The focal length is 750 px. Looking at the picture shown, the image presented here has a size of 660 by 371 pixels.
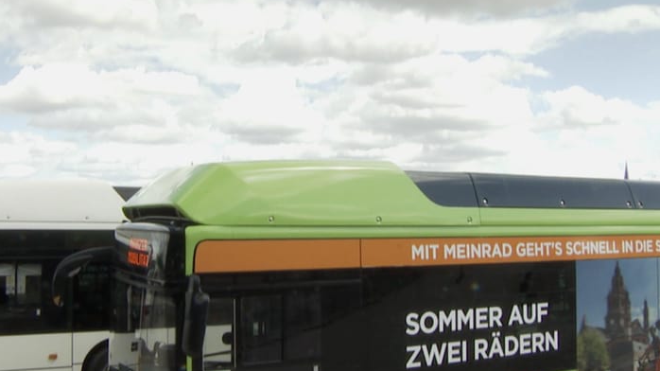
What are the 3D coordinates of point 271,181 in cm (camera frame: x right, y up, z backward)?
(-52, 3, -667)

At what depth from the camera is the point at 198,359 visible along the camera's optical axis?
5.96 meters

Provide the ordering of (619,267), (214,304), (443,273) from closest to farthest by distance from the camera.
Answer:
(214,304)
(443,273)
(619,267)

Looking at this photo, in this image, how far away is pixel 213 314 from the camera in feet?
19.9

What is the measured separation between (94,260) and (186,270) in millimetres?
2381

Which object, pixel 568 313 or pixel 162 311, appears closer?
pixel 162 311

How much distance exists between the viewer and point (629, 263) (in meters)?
8.73

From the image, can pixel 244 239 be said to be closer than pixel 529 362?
Yes

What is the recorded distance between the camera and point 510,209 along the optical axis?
26.4 feet

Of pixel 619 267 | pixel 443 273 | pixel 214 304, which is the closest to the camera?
pixel 214 304

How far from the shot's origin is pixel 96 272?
11195mm

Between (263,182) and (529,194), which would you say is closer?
(263,182)

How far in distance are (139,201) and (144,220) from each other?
32 centimetres

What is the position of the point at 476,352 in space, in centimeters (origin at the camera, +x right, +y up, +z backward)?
(144, -166, -746)

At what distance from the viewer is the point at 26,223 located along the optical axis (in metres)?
11.0

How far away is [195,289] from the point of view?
19.2ft

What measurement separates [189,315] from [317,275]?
1.31 metres

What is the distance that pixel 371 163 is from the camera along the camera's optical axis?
758 centimetres

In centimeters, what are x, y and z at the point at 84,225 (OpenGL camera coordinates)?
(-380, -63, -1141)

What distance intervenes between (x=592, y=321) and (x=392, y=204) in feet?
9.38

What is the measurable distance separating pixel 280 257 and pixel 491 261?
2.41m

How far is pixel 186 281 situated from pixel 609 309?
16.5ft

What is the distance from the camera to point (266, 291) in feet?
20.7
